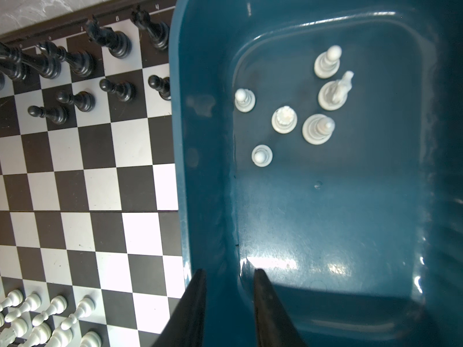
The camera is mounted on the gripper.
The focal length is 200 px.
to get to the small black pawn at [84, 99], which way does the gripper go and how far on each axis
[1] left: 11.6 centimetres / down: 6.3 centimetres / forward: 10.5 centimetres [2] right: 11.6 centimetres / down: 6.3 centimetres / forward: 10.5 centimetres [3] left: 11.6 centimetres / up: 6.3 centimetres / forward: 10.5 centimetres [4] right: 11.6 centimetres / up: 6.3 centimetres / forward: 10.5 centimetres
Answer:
[3]
